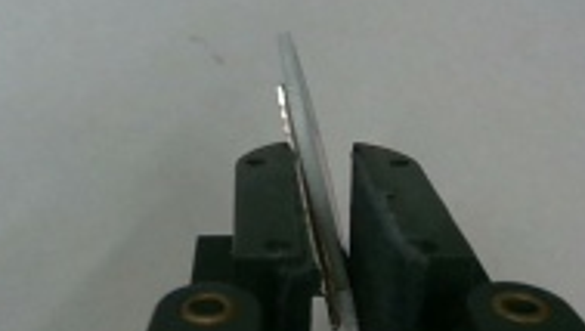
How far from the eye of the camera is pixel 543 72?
0.168m

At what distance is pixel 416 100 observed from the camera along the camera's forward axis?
6.43 inches

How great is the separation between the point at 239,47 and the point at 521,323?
0.116 metres

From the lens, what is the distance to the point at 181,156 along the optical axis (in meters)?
0.154

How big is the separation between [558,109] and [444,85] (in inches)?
1.08

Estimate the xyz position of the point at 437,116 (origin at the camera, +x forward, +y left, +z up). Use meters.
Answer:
(0.161, -0.034, 0.012)

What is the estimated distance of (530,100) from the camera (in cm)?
16.4

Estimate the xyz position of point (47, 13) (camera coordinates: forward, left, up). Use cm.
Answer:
(17.5, 6.5, 4.0)

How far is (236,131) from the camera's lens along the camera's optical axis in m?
0.157

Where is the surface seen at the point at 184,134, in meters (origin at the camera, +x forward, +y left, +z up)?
(0.156, 0.025, 0.007)

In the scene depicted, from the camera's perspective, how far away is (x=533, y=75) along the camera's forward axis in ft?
0.549

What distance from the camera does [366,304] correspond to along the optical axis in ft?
0.295

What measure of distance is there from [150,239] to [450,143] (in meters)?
0.071

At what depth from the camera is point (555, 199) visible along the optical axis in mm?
151

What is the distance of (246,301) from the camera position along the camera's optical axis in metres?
0.073

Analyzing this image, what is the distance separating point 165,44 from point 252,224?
0.319 ft

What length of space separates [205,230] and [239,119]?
0.029 m
